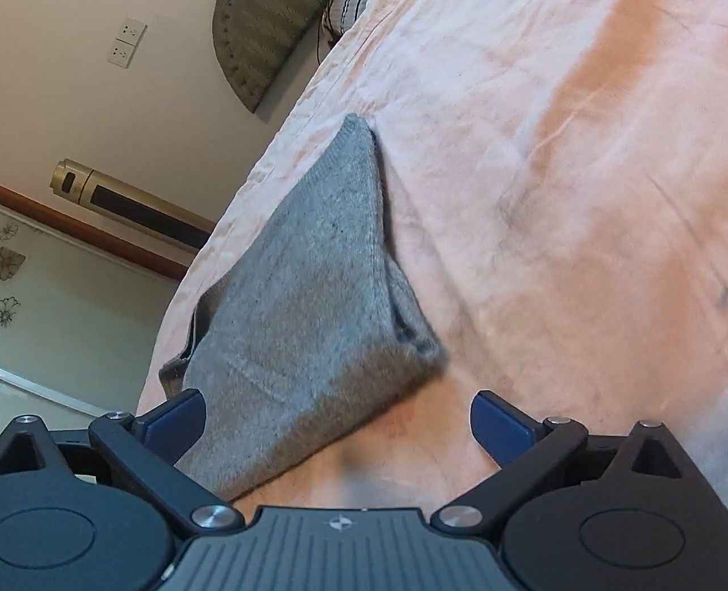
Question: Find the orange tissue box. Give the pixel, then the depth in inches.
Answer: Not in the image

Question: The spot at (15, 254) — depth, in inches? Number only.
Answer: 44.3

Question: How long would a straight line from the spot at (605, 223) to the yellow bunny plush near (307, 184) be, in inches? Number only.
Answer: Can't see any yellow bunny plush

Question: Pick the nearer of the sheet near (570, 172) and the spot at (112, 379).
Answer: sheet near (570, 172)

